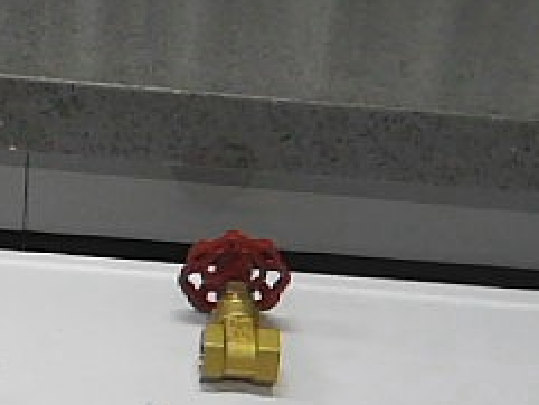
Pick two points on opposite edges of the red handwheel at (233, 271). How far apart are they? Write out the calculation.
Actual span ~ 5.0 cm
Edge pixels: (181, 273), (286, 269)
Apparent span = sqrt((286 - 181)**2 + (273 - 269)**2) = 105 px
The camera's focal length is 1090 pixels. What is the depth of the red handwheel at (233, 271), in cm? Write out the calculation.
Depth = focal length * actual span / apparent span = 1090 * 5.0 / 105 = 51.9 cm
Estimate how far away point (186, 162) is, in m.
0.565
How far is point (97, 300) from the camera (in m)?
0.544
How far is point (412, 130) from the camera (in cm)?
54.7
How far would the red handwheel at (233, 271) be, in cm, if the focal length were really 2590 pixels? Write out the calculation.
Depth = focal length * actual span / apparent span = 2590 * 5.0 / 105 = 123.3 cm
